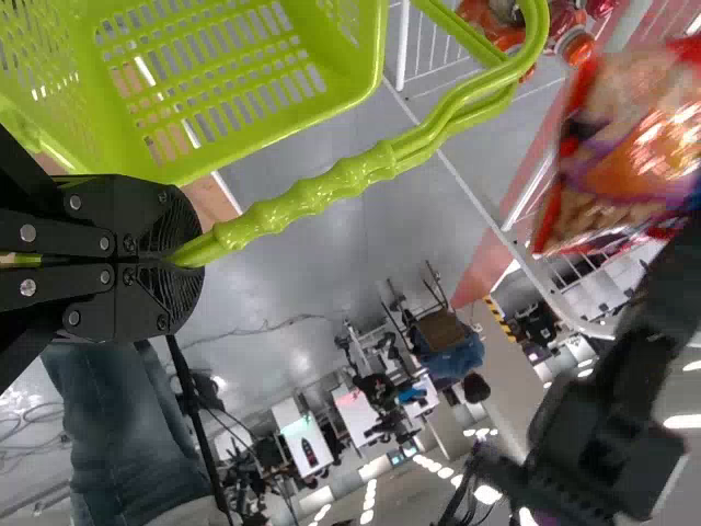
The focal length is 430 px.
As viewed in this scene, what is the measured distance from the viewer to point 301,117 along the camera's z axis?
337 mm

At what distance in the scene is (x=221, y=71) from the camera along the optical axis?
13.95 inches

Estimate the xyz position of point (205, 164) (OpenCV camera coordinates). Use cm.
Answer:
(-11.1, -7.2, 33.1)

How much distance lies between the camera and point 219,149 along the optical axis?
33.1 centimetres

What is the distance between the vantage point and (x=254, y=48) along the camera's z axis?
359 millimetres

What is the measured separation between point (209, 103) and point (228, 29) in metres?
0.07

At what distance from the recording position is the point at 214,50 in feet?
1.17

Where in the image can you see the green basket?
(337,92)

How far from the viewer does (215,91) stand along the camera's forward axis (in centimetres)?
35.3

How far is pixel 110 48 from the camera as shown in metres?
0.34

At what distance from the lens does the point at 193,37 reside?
35.3cm

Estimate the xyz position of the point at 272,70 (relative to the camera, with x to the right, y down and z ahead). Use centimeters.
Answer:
(-6.5, -15.7, 35.7)
